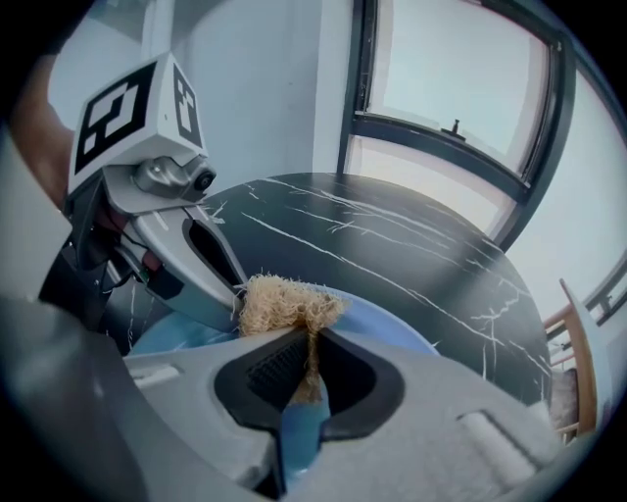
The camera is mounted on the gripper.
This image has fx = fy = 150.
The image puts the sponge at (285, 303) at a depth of 10.6 cm.
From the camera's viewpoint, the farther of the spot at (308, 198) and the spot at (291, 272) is the spot at (308, 198).
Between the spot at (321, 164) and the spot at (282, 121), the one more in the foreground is the spot at (282, 121).
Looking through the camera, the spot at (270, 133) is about 41.0 cm away.
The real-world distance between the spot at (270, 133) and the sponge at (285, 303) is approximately 54.4 cm.
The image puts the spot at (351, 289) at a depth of 15.0 cm.
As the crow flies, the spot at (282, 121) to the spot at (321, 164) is 19.8 cm.
